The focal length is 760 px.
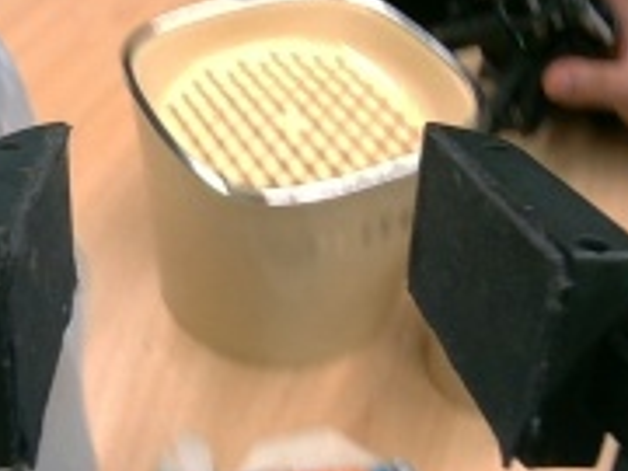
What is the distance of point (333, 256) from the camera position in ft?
1.051

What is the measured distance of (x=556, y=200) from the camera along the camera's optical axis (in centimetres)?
9.0

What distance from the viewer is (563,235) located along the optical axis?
82 mm

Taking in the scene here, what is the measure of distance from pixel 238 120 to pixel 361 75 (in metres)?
0.069

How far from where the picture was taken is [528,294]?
8.5 centimetres

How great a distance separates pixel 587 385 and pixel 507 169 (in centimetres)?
2.8

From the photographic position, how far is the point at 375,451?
1.182 feet

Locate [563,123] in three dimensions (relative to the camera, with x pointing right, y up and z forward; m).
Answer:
(0.165, 0.076, 0.542)

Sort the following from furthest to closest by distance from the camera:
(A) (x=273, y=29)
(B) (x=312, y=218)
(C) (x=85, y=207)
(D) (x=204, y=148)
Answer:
(C) (x=85, y=207), (A) (x=273, y=29), (D) (x=204, y=148), (B) (x=312, y=218)

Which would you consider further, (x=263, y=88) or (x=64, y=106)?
(x=64, y=106)

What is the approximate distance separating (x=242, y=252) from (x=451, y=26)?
27.0cm

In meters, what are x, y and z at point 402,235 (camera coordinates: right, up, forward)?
(0.037, 0.000, 0.337)

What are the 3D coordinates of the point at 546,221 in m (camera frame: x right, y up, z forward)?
(0.024, 0.002, 0.085)

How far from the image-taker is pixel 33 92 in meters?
0.518

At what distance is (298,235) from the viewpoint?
304 mm

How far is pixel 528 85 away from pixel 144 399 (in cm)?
28.2

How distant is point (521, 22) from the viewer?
0.456 m

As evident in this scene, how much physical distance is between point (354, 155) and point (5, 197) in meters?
0.269

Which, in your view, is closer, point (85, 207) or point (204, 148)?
point (204, 148)

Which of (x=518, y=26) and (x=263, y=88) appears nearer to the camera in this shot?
(x=263, y=88)

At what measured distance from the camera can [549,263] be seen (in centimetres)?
8.1

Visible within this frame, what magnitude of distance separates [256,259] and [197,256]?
0.032 m

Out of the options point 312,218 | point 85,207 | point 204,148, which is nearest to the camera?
point 312,218
